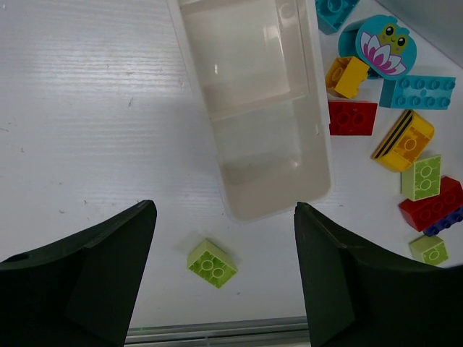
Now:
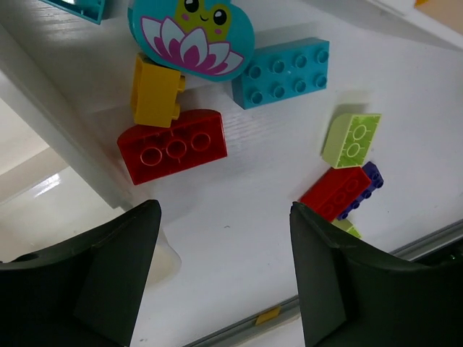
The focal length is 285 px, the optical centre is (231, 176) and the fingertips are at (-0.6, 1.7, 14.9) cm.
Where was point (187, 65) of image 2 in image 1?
[375, 64]
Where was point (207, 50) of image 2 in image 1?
[388, 58]
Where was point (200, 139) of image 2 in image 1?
[358, 118]
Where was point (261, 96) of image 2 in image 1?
[405, 100]
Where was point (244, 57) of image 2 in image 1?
[406, 68]
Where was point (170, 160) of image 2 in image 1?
[336, 125]
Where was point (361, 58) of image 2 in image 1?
out of view
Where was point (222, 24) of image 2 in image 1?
[401, 46]
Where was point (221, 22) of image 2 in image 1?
[400, 44]
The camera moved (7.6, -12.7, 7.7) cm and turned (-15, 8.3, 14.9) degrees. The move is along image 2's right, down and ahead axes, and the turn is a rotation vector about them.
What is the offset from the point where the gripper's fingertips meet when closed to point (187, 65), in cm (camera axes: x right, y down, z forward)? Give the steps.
In image 1: (375, 64)
Lens distortion: small
With the camera's turn undone = (375, 64) rotated by (15, -8.3, -14.9) degrees = (299, -58)
Parallax in y = -58 - 65 = -123 px
Pixels from centre = -58 - 176 = -234 px
Depth = (focal length · move down - pixels from centre · move ahead) / parallax = (285 · (-12.7) - (-234) · 7.7) / (-123) = (-3619.5 - (-1801.8)) / (-123) = -1817.7 / (-123) = 14.8 cm
Right of the camera = (x - centre x) · depth / focal length = (187 - 231) · 14.8 / 285 = -2.3 cm
Down from the camera = (y - centre y) · depth / focal length = (65 - 176) · 14.8 / 285 = -5.8 cm
From the fingertips = (right, down, depth) - fingertips = (-2.3, -5.8, 14.8) - (-0.6, 1.7, 14.9) = (-1.7, -7.5, -0.1) cm
Between the fingers? no
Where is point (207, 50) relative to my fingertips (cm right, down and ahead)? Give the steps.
In image 1: (388, 58)
Lens distortion: small
With the camera's turn undone = (388, 58) rotated by (15, -8.3, -14.9) degrees = (312, -68)
Parallax in y = -68 - 50 = -118 px
Pixels from centre = -68 - 176 = -244 px
Depth = (focal length · move down - pixels from centre · move ahead) / parallax = (285 · (-12.7) - (-244) · 7.7) / (-118) = (-3619.5 - (-1878.8)) / (-118) = -1740.7 / (-118) = 14.8 cm
Right of the camera = (x - centre x) · depth / focal length = (207 - 231) · 14.8 / 285 = -1.2 cm
Down from the camera = (y - centre y) · depth / focal length = (50 - 176) · 14.8 / 285 = -6.5 cm
From the fingertips = (right, down, depth) - fingertips = (-1.2, -6.5, 14.8) - (-0.6, 1.7, 14.9) = (-0.6, -8.2, -0.1) cm
Between the fingers? no
